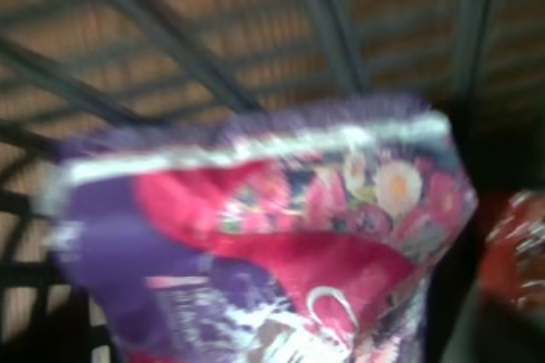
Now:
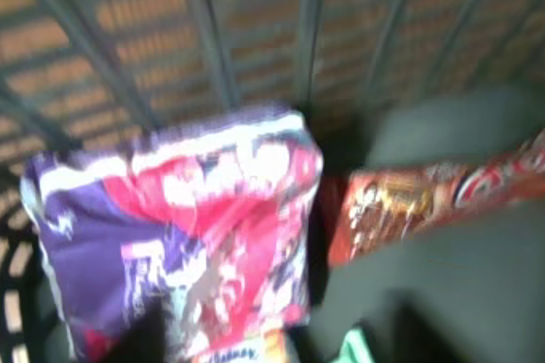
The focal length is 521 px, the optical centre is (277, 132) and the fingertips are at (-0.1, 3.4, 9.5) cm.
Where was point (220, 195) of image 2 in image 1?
[312, 222]
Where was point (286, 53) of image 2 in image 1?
[440, 31]
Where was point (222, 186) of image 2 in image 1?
[316, 210]
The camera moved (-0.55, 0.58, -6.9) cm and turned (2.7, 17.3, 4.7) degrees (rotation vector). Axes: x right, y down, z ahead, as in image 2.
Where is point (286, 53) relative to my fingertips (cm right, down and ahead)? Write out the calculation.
In image 1: (440, 31)
Lens distortion: small
With the camera's turn undone = (440, 31) rotated by (-2.7, -17.3, -4.7) degrees = (270, 54)
Disparity in x = 270 - 286 = -16 px
Pixels from centre = 270 - 277 = -7 px
Depth = (focal length * move right - pixels from centre * move ahead) / disparity = (521 * (-0.55) - (-7) * (-6.9)) / (-16) = (-286.55 - 48.3) / (-16) = -334.85 / (-16) = 20.9 cm
Right of the camera = (x - centre x) * depth / focal length = (286 - 277) * 20.9 / 521 = 0.4 cm
Down from the camera = (y - centre y) * depth / focal length = (53 - 132) * 20.9 / 521 = -3.2 cm
From the fingertips = (right, down, depth) - fingertips = (0.4, -3.2, 20.9) - (-0.1, 3.4, 9.5) = (0.5, -6.6, 11.4) cm
Between the fingers? no
